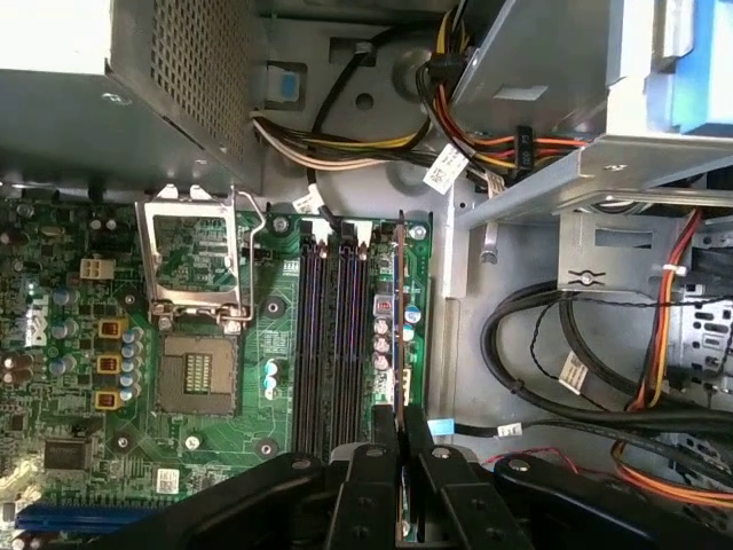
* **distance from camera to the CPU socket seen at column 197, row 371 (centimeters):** 24
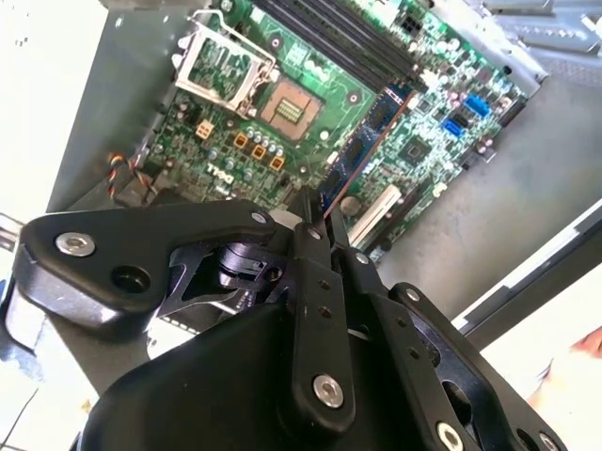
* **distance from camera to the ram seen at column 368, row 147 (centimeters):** 14
